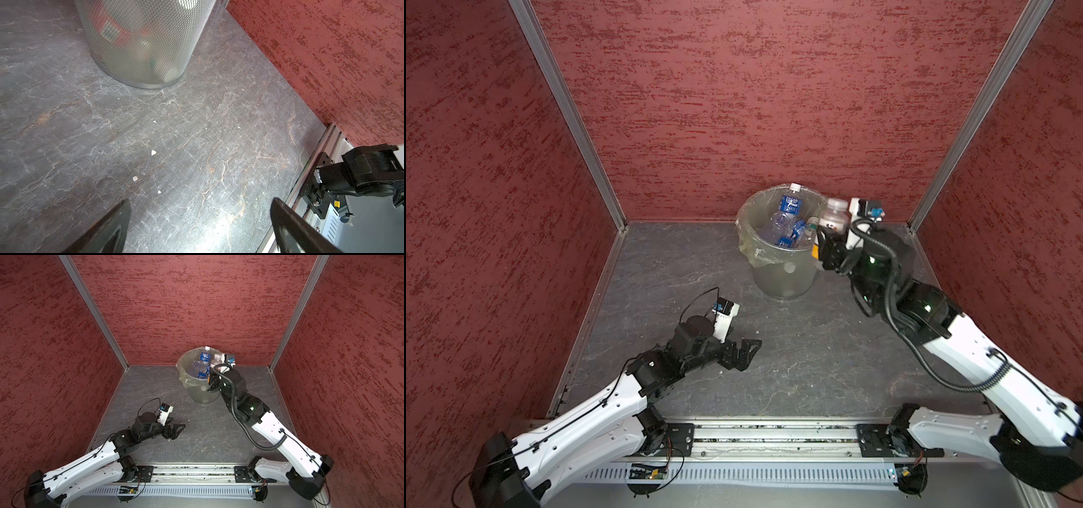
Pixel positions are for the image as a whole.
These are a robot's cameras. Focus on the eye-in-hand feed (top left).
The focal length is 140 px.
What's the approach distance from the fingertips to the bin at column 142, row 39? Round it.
0.19 meters

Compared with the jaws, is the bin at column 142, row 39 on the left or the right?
left

